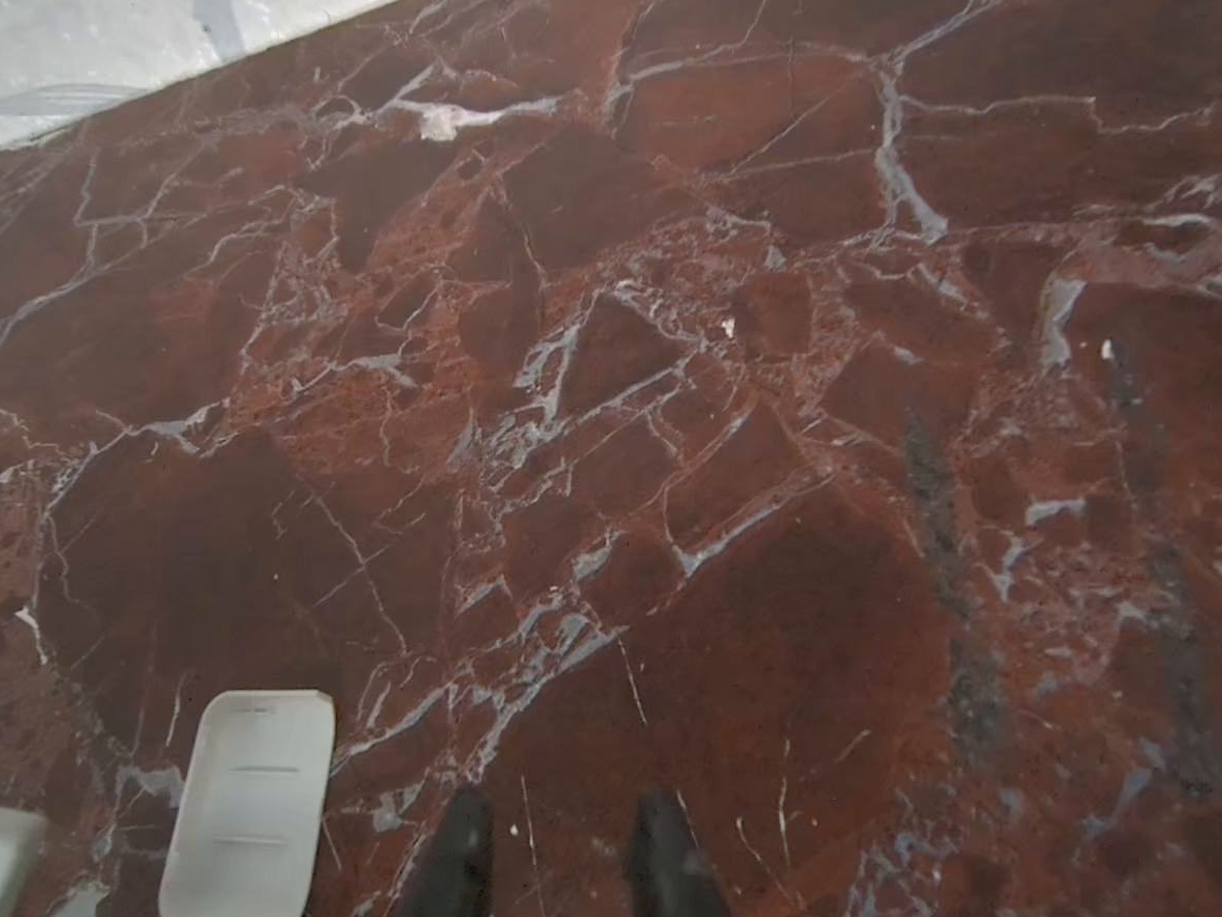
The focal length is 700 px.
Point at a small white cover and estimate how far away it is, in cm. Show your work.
Location: (249, 820)
Opposite edges: (182, 799), (320, 824)
Apparent size = √((320 - 182)² + (824 - 799)²) = 140 px
Physical size ≈ 3.9 cm
Distance from the camera = focal length · physical size / apparent size = 700 · 3.9 / 140 = 19.5 cm
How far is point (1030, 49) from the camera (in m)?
0.248
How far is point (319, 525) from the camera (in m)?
0.236
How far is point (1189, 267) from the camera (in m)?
0.200
